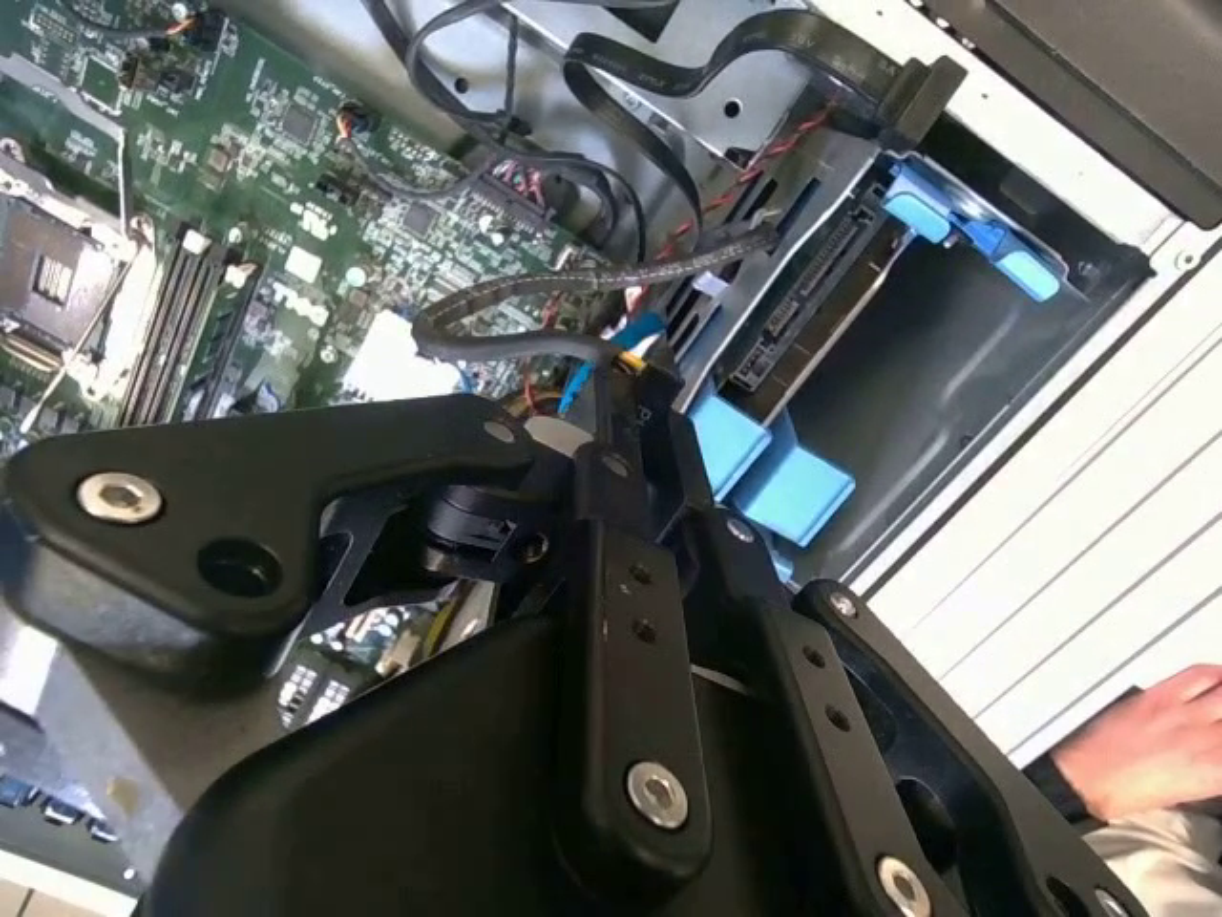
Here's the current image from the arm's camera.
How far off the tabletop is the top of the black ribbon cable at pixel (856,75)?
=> 183 mm
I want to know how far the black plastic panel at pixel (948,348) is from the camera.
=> 241 mm
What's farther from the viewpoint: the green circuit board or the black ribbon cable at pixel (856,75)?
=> the green circuit board
